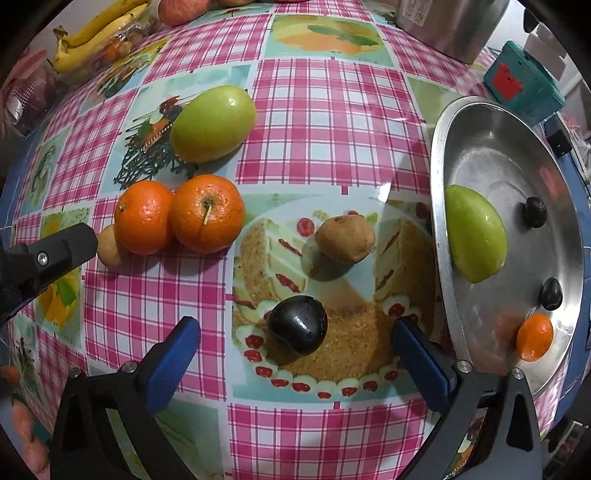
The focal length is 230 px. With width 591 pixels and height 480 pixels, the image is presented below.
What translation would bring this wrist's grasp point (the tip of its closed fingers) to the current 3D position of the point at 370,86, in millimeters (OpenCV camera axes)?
(57, -164, 2)

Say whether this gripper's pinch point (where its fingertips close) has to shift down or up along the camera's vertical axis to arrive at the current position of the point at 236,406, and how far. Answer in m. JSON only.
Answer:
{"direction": "down", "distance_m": 0.050}

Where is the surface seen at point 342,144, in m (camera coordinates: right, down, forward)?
(0.029, -0.066, 0.124)

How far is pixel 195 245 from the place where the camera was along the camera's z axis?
9.5 cm

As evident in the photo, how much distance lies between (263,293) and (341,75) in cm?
16.8

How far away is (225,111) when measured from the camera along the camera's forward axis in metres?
0.093

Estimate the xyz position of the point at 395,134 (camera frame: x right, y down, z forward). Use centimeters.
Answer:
(6.7, -8.0, 12.5)

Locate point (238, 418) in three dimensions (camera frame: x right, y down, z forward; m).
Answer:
(-0.033, 0.095, 0.103)

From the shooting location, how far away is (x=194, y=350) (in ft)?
0.320

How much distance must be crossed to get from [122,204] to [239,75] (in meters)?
0.133

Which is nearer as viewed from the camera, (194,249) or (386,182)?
(194,249)

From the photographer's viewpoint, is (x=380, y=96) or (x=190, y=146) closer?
(x=190, y=146)

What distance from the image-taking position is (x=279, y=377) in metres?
0.108

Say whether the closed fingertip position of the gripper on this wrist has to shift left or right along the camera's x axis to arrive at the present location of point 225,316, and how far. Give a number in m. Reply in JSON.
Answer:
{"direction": "left", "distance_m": 0.038}

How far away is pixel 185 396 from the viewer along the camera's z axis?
4.14 inches

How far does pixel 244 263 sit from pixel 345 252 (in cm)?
5.3

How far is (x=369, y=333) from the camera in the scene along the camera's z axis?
4.34 inches

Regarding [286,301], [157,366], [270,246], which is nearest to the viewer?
[157,366]

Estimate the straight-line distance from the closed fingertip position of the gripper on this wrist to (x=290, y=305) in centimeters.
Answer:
3.8

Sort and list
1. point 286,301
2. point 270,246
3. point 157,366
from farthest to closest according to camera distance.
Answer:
1. point 270,246
2. point 286,301
3. point 157,366

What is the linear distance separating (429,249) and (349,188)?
5.8cm

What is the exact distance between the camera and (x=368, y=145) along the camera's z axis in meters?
0.124

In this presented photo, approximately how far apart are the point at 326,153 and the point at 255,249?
7.0 cm

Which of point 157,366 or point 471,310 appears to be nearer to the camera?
point 157,366

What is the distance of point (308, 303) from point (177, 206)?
73mm

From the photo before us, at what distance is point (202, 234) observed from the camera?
9.1 centimetres

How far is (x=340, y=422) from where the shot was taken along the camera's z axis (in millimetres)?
102
